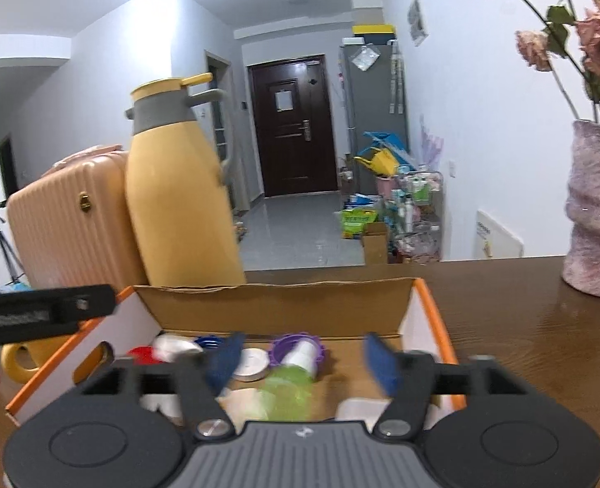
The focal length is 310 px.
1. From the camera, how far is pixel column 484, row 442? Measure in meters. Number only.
0.043
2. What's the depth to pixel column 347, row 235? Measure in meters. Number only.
2.662
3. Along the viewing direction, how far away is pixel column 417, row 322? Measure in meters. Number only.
0.247
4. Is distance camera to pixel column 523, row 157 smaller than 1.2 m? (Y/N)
Y
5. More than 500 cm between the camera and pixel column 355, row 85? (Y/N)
N
